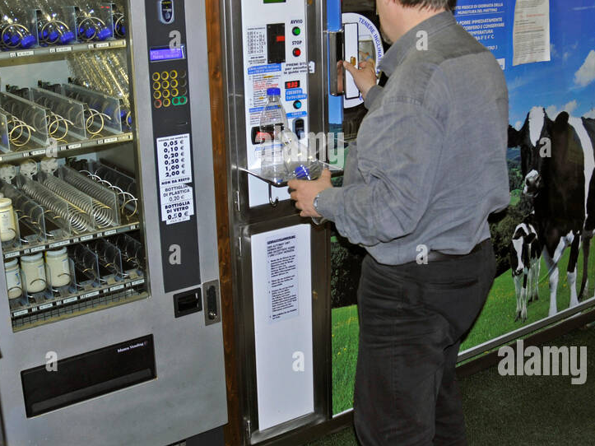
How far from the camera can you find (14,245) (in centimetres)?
277

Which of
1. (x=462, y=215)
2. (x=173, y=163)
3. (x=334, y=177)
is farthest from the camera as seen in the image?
(x=334, y=177)

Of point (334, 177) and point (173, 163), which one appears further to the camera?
point (334, 177)

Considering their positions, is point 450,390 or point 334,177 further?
point 334,177

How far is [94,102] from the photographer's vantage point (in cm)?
299

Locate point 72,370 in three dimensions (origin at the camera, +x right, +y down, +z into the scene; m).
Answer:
(-0.85, 0.55, 2.96)

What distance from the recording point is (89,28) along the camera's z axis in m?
2.80

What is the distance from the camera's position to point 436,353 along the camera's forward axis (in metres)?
2.58

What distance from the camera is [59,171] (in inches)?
125

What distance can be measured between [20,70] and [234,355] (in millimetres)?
1507

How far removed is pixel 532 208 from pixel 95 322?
2.64 m

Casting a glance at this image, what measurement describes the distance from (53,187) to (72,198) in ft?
0.45

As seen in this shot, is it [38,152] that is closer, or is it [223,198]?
[38,152]

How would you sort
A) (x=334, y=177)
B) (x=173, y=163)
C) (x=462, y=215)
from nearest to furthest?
1. (x=462, y=215)
2. (x=173, y=163)
3. (x=334, y=177)

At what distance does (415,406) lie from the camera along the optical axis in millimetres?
2586

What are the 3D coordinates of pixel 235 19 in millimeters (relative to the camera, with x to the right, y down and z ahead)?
(-248, -818, 3099)

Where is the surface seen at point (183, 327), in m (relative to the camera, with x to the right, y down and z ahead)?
(-0.46, 0.42, 3.19)

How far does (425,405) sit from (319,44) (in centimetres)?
160

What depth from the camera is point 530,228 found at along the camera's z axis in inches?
177

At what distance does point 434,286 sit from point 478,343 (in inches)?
81.9

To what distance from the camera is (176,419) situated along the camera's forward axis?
3281 mm

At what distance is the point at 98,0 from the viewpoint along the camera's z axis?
2869 mm

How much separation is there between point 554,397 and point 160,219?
243 cm
